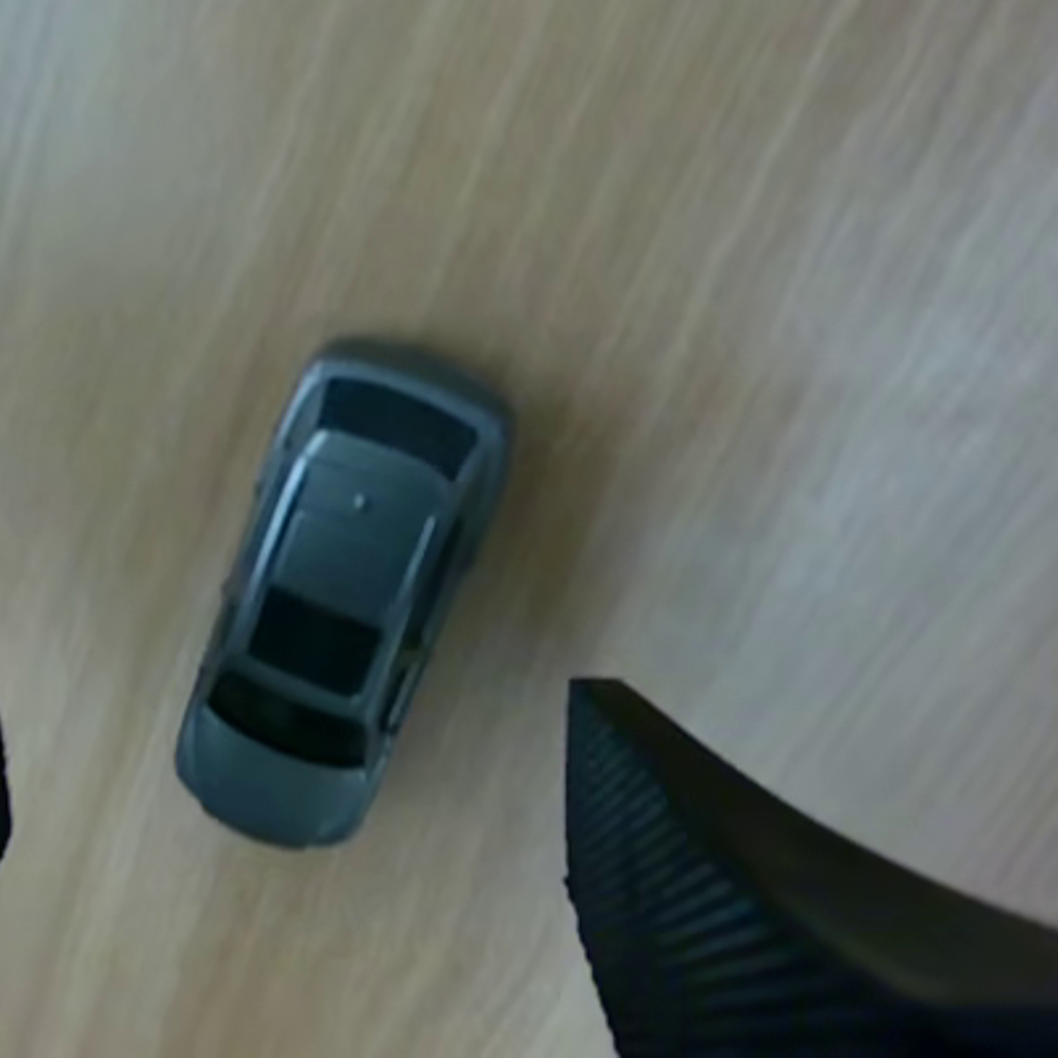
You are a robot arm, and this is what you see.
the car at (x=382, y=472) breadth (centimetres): 2.5
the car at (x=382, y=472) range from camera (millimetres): 112
